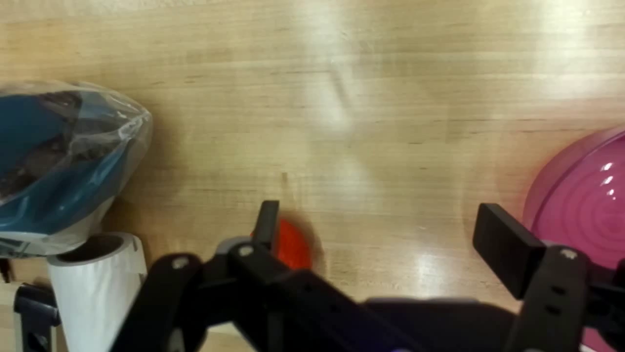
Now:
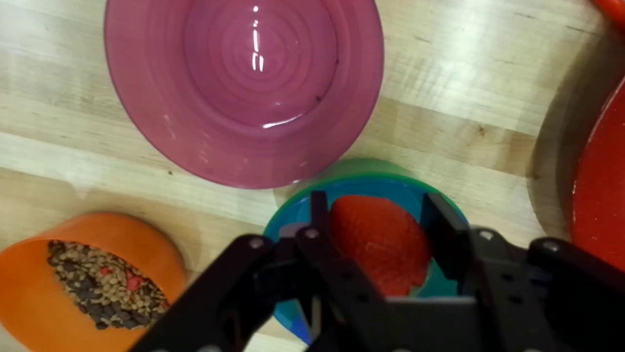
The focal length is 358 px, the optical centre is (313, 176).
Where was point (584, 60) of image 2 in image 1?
out of view
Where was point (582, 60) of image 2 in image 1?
out of view
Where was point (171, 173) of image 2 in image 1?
hidden
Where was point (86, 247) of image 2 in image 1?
out of view
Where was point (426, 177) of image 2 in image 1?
out of view
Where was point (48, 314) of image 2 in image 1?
out of view
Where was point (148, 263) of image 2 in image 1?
out of view
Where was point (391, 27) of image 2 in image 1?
out of view
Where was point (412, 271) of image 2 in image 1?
moved
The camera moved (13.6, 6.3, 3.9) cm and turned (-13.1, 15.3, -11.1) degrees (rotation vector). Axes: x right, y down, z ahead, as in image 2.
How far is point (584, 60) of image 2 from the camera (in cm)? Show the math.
Match in image 1: out of view, so can't triangulate
Depth by eye ~ 19.2 cm
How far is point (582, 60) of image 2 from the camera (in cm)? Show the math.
Match in image 1: out of view, so can't triangulate
Depth by eye ~ 19.2 cm
